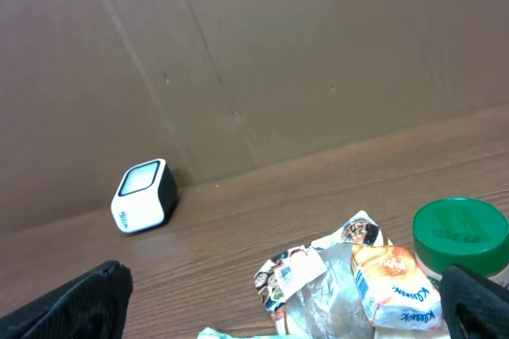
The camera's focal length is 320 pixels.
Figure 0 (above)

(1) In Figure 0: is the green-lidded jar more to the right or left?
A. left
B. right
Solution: B. right
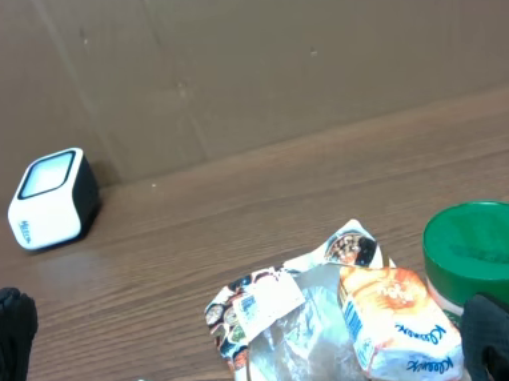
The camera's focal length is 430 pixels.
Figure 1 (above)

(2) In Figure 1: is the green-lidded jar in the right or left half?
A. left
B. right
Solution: B. right
